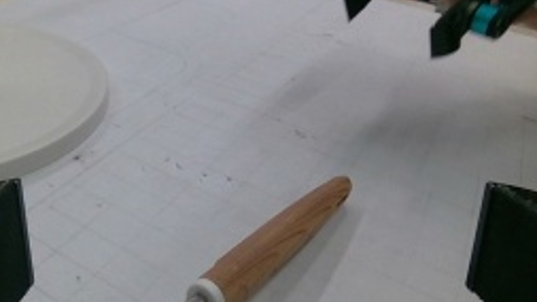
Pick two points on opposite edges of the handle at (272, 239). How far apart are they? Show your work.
True size ≈ 1.8 cm
Endpoints: (262, 228), (289, 258)
Apparent size = √((289 - 262)² + (258 - 228)²) = 40 px
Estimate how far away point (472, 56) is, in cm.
46.3
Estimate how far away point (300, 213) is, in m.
0.216
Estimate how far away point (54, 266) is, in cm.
20.2
